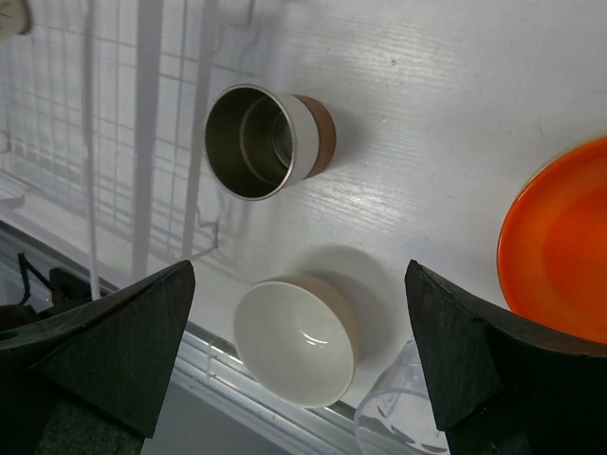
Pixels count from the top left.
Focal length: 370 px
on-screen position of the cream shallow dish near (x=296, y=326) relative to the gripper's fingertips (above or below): below
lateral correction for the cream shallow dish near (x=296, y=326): left
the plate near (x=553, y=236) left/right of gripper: right
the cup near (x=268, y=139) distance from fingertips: 205 millimetres
